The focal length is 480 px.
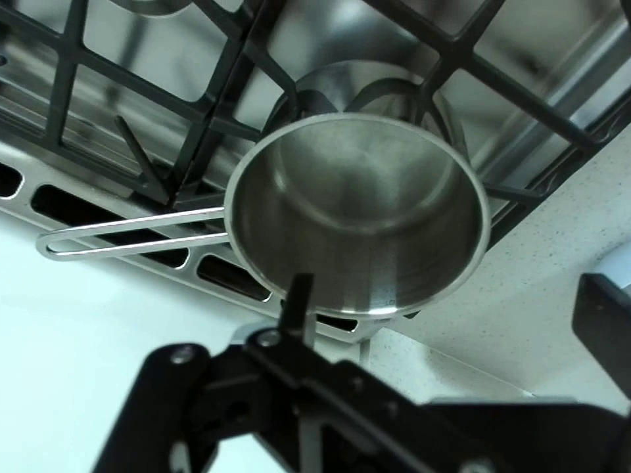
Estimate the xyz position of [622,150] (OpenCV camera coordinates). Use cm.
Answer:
(26.2, -7.4, 39.4)

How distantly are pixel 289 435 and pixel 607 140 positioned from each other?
0.348 m

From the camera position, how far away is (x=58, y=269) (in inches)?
18.34

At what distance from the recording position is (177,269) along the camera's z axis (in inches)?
18.45

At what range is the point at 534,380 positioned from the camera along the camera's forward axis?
613 millimetres

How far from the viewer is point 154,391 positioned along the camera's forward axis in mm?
98

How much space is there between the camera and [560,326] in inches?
21.29

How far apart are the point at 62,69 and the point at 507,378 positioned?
0.590 m

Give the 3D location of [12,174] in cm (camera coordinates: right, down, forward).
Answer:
(-26.7, -5.5, 45.0)

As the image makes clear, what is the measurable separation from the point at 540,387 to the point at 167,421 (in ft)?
2.122

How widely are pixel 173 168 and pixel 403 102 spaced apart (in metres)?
0.239

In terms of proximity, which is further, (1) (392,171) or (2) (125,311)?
(2) (125,311)

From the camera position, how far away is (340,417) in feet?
0.276

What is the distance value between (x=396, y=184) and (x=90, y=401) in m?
0.316

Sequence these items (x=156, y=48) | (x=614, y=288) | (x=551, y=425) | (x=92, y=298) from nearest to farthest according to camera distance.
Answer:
(x=551, y=425) → (x=614, y=288) → (x=156, y=48) → (x=92, y=298)

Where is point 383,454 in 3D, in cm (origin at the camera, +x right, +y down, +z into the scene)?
(1.1, 3.4, 7.5)

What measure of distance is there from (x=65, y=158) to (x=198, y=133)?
12.4 cm

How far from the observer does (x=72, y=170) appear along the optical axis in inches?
17.77

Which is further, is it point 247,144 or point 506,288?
point 506,288

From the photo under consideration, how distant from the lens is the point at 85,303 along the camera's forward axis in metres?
0.462

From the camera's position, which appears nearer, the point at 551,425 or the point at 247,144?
the point at 551,425

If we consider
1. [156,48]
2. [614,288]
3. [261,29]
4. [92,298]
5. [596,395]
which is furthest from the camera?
[596,395]

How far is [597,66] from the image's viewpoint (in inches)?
13.79
